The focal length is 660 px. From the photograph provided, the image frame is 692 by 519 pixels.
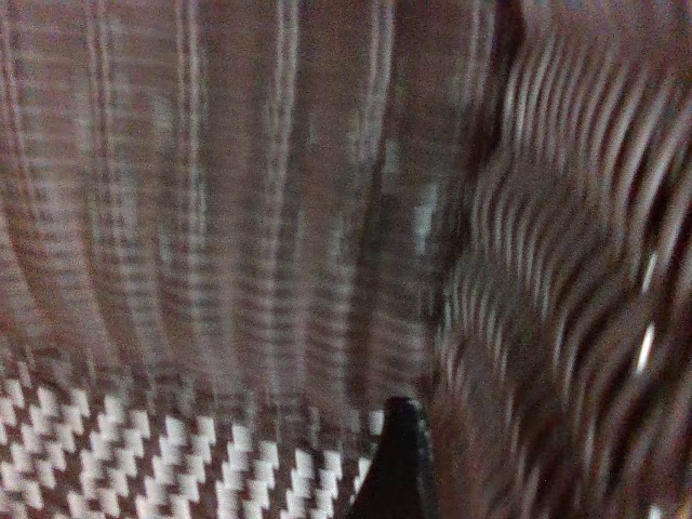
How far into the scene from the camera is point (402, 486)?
0.307 feet
